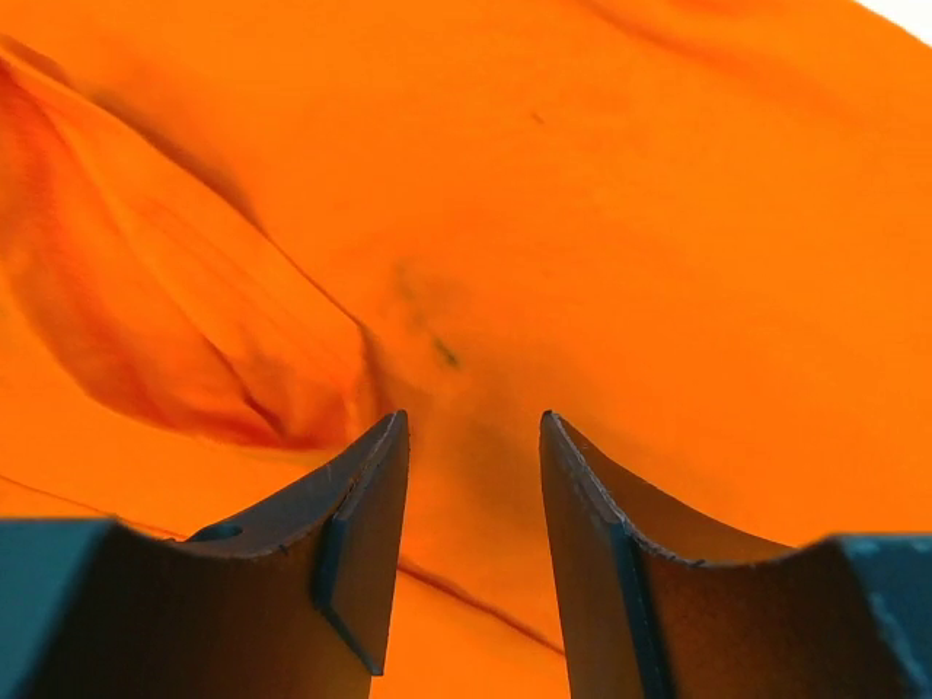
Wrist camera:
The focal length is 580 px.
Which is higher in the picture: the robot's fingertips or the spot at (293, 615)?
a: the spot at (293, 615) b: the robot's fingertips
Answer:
b
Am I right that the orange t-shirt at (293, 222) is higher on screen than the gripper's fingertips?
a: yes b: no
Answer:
a
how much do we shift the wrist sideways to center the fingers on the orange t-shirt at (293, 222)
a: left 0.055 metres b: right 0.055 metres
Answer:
a
